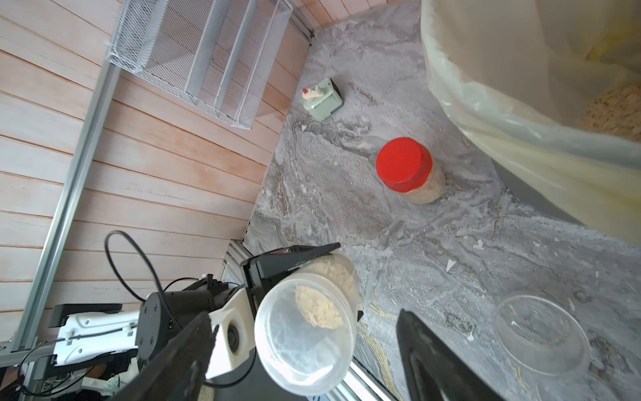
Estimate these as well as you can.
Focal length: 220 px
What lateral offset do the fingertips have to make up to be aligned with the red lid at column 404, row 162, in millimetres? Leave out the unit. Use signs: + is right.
128
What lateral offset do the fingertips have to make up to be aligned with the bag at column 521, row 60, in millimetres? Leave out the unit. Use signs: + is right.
205
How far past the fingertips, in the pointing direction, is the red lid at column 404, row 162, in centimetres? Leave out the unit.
23.0
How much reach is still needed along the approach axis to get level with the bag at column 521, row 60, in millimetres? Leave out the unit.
187
